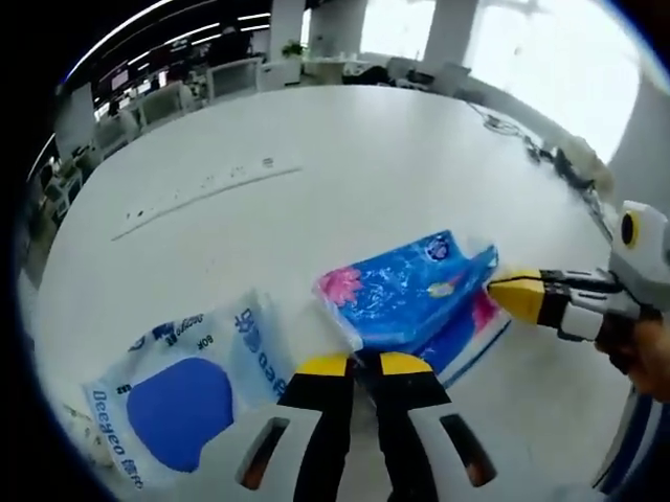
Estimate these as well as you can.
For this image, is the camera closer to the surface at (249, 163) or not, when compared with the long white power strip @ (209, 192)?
Nope.

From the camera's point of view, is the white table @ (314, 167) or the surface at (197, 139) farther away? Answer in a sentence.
That would be the surface at (197, 139).

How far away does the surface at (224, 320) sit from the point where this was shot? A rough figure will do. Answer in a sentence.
The surface at (224, 320) sits about 127 mm away.

